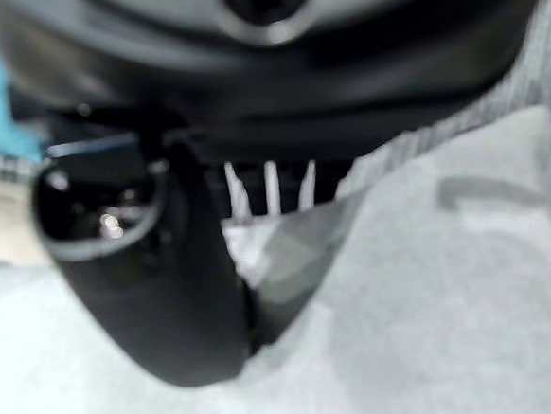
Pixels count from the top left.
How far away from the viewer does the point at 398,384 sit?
Approx. 11.6 cm.
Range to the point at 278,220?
Approx. 11.8 cm.
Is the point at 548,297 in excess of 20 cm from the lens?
No.
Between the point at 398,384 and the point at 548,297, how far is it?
Approx. 6.9 cm.
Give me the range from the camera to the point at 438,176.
Approx. 11.6 cm.
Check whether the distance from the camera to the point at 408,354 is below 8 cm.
No.
